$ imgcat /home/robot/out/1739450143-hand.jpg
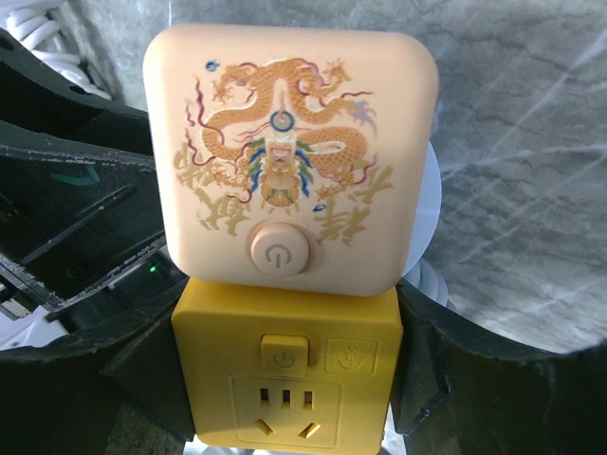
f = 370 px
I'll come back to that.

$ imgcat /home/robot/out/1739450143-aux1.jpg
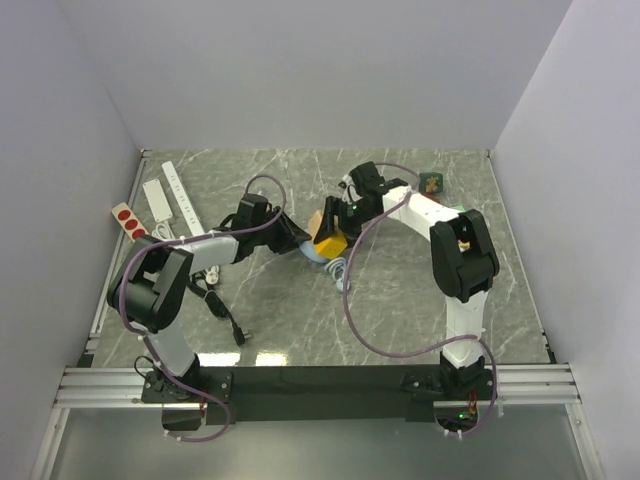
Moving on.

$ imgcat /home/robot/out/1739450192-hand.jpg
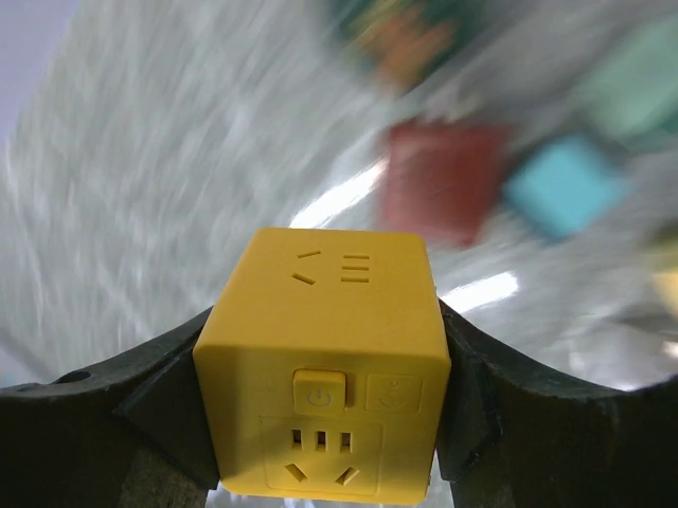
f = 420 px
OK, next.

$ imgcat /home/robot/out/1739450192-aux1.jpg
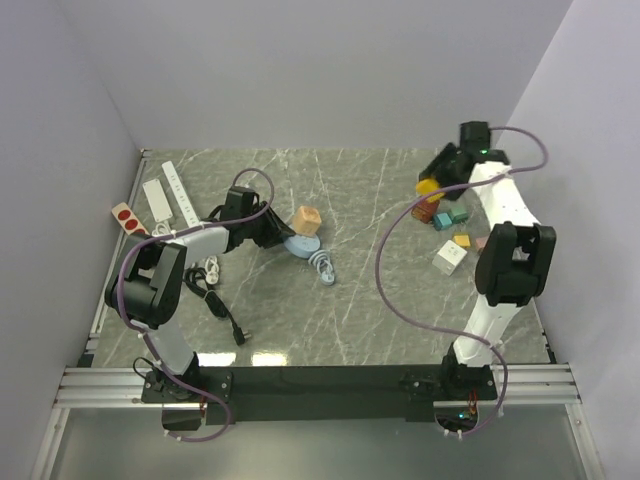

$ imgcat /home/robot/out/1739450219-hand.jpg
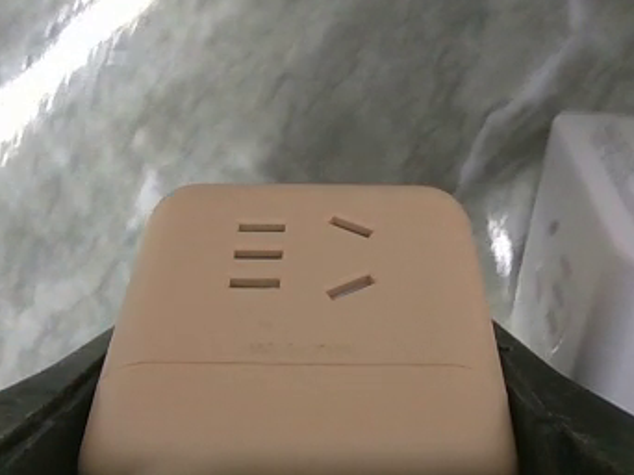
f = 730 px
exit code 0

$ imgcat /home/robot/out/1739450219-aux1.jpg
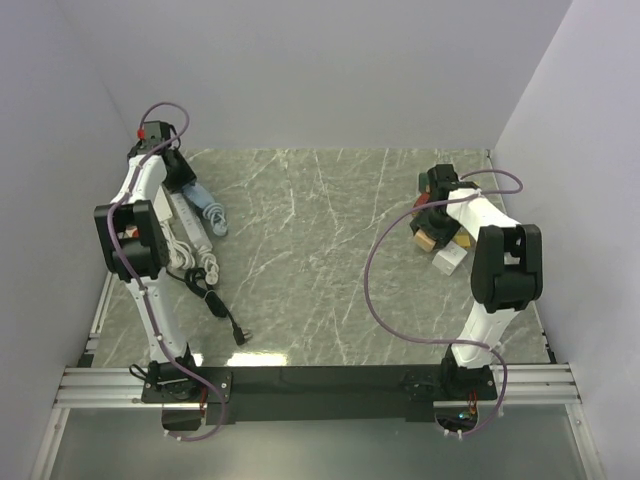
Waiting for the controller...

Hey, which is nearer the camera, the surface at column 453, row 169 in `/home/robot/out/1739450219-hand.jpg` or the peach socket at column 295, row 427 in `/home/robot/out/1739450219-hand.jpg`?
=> peach socket at column 295, row 427 in `/home/robot/out/1739450219-hand.jpg`
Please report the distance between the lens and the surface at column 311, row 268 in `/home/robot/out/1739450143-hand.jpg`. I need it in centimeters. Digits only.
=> 8.5
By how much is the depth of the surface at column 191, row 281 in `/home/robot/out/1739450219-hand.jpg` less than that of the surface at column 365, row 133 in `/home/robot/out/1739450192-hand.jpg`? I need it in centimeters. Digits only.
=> 15.7
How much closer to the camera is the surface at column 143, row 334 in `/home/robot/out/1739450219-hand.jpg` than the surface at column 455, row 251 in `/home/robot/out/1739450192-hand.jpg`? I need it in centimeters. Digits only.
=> 16.7
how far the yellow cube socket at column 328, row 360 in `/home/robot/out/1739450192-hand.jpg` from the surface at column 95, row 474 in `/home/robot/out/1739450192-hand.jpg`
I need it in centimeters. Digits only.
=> 4.5
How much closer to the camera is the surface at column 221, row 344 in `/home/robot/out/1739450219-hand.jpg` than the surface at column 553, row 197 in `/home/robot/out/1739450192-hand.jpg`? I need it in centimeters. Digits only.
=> 10.7
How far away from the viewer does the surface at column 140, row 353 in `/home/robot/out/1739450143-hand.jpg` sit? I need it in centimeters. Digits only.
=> 7.9
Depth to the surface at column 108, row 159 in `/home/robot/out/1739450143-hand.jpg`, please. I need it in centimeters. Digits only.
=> 12.7
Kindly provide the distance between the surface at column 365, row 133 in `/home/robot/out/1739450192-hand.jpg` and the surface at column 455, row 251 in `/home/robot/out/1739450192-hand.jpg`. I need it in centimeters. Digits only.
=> 9.6
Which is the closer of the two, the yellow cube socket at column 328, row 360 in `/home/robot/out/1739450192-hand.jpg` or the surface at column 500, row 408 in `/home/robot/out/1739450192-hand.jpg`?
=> surface at column 500, row 408 in `/home/robot/out/1739450192-hand.jpg`
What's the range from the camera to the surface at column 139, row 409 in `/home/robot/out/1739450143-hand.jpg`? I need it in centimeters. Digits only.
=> 7.9
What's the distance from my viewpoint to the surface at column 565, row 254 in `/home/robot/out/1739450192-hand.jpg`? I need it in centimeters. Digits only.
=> 24.2
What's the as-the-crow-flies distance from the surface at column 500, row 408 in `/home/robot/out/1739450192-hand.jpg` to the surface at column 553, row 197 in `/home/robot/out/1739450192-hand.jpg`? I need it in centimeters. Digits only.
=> 16.9
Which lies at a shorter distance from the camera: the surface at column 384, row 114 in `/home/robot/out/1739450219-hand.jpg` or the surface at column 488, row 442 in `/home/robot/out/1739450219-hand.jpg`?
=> surface at column 488, row 442 in `/home/robot/out/1739450219-hand.jpg`
